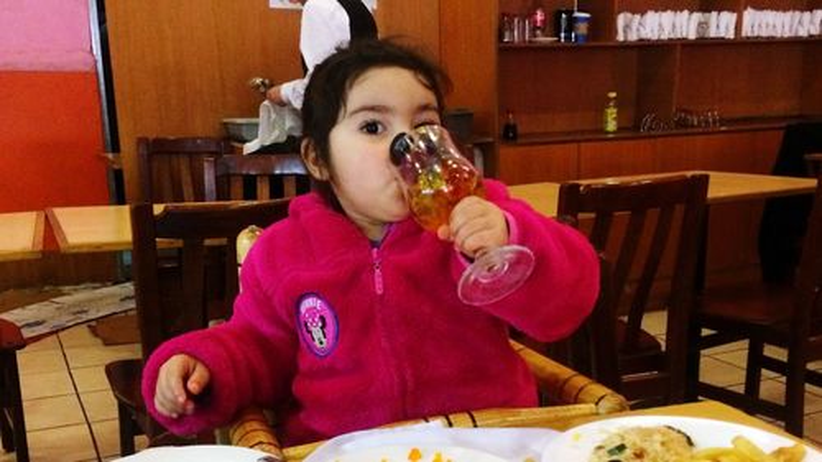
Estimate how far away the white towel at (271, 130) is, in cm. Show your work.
Edges: (243, 152), (299, 112)
True size ≈ 29.9 cm
Size in the image = √((299 − 243)² + (152 − 112)²) = 69 px
Focal length ≈ 760 px
Distance from the camera = focal length × true size / size in the image = 760 × 29.9 / 69 = 329.3 cm
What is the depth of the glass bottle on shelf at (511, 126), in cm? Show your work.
Edges: (509, 111), (509, 141)
True size ≈ 16.5 cm
Size in the image = 141 − 111 = 30 px
Distance from the camera = focal length × true size / size in the image = 760 × 16.5 / 30 = 418.0 cm
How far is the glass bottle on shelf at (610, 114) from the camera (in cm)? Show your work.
Edges: (611, 91), (610, 133)
True size ≈ 24.3 cm
Size in the image = √((611 − 610)² + (133 − 91)²) = 42 px
Distance from the camera = focal length × true size / size in the image = 760 × 24.3 / 42 = 439.7 cm
